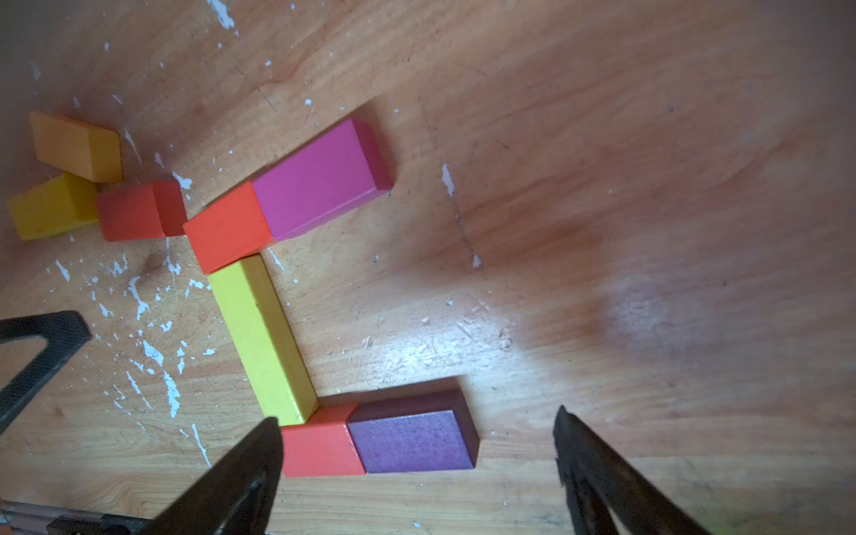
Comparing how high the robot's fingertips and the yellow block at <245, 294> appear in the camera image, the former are lower.
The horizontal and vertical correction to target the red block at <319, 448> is 55 mm to the left and 69 mm down.
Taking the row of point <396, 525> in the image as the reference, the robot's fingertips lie above it.
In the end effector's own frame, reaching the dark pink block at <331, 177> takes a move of 38 mm to the left, 61 mm up and 64 mm forward.
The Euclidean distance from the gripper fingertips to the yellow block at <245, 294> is 118 mm.
